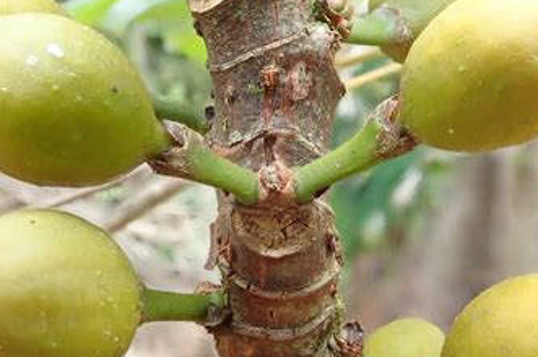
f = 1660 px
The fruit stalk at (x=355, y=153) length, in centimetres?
1.6 centimetres
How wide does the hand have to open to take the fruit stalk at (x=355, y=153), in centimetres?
0.4 centimetres
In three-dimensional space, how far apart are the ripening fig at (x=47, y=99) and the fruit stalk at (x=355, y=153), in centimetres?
4.0 centimetres
